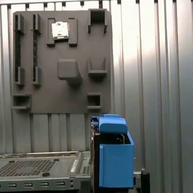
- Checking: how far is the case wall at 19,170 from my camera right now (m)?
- Approximately 0.320 metres
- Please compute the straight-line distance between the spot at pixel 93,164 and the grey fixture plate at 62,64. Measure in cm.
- Approximately 22.0 centimetres
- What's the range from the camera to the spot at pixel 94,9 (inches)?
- Approximately 16.7 inches
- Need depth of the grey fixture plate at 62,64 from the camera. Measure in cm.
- Approximately 31.5 centimetres
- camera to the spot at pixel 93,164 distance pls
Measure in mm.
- Approximately 119 millimetres
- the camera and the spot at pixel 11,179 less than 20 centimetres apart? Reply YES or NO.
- NO
